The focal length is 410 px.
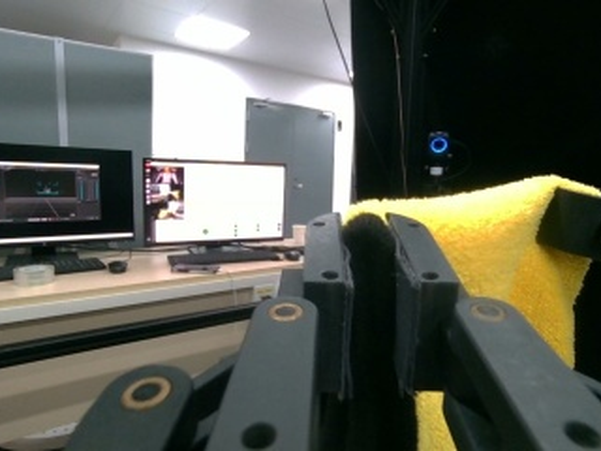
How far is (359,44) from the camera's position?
4.458 ft

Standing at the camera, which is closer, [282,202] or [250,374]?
[250,374]

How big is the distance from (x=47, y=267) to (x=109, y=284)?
195 millimetres

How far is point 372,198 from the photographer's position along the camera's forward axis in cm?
146.5

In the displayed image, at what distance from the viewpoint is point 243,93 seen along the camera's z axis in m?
5.06

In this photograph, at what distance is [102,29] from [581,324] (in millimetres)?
4473

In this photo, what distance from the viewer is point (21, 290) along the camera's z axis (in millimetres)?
1226

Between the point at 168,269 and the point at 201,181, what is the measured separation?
426 mm

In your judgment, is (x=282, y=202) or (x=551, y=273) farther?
(x=282, y=202)

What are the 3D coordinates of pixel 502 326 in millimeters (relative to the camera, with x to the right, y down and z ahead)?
(28, 14, 54)

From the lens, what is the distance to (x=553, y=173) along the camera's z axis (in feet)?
3.77

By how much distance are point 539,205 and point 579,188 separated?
17 mm

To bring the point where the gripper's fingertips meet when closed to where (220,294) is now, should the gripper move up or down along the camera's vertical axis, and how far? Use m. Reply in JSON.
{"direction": "down", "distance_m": 0.238}

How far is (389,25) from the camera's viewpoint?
1393 mm

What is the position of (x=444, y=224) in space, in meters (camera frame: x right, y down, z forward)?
(0.044, 0.000, 0.122)

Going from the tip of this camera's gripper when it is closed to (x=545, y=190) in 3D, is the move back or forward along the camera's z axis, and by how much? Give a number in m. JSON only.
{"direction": "forward", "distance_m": 0.042}

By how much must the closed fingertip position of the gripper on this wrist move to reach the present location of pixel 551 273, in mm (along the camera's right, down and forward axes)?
(87, 12, 49)

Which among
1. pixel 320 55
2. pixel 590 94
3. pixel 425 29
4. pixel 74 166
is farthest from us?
pixel 320 55

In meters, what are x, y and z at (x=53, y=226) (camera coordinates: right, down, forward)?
(-0.908, 0.004, 1.544)

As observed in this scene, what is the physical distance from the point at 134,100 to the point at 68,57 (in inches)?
11.11

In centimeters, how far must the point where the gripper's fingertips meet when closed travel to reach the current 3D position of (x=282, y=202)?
183.6

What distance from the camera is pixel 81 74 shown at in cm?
172.1

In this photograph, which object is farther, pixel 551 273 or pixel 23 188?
pixel 23 188

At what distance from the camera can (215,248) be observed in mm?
1830

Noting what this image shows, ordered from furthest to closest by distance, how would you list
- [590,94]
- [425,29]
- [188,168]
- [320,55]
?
[320,55]
[188,168]
[425,29]
[590,94]

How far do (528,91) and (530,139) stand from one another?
0.15m

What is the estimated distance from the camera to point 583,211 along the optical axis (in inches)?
5.80
